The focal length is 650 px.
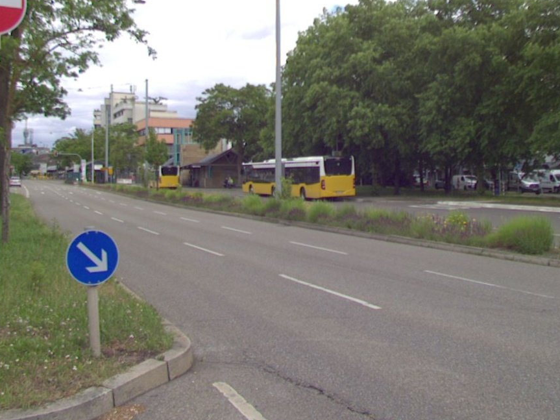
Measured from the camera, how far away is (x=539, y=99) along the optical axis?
38611mm

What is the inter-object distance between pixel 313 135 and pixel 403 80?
322 inches

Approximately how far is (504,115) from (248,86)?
39.1 m

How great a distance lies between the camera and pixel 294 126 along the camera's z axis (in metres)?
52.8

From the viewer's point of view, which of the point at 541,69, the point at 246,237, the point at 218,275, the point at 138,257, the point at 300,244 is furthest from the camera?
the point at 541,69

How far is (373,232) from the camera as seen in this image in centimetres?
2029

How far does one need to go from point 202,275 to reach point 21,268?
117 inches

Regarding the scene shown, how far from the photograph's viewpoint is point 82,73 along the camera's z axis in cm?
1092

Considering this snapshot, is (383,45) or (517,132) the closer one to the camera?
(517,132)

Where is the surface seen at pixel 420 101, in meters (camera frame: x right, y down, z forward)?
(9.66, -7.24, 44.15)

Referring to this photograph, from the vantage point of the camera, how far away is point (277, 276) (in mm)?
11475

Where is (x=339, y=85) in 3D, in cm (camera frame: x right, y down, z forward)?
(435, -875, 4625)

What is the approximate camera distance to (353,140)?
169 feet

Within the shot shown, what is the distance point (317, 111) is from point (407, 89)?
732 cm

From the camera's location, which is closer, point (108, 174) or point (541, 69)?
point (541, 69)

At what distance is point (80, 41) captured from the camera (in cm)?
1134

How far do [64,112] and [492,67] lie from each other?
2829cm

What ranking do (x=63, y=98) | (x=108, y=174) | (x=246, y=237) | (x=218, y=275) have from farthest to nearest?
(x=108, y=174) > (x=63, y=98) > (x=246, y=237) > (x=218, y=275)

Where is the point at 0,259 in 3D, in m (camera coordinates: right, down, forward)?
(-4.57, 0.78, 10.69)

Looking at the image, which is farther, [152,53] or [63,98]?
[63,98]

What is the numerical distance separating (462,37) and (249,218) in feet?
62.2

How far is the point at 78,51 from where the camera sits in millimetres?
11496

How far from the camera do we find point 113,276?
432 inches
